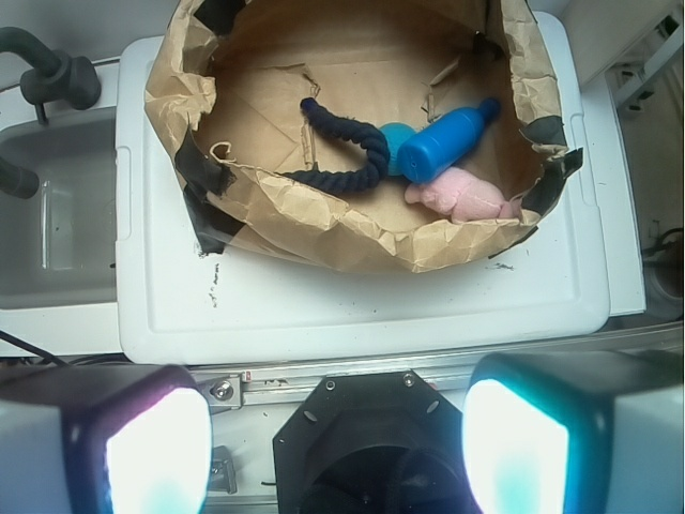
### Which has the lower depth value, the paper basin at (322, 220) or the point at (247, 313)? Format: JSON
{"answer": "paper basin at (322, 220)"}

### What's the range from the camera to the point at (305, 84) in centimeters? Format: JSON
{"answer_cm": 30.0}

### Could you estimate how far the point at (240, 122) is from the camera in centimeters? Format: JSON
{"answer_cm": 29.8}

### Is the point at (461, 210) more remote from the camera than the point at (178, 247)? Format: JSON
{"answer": false}

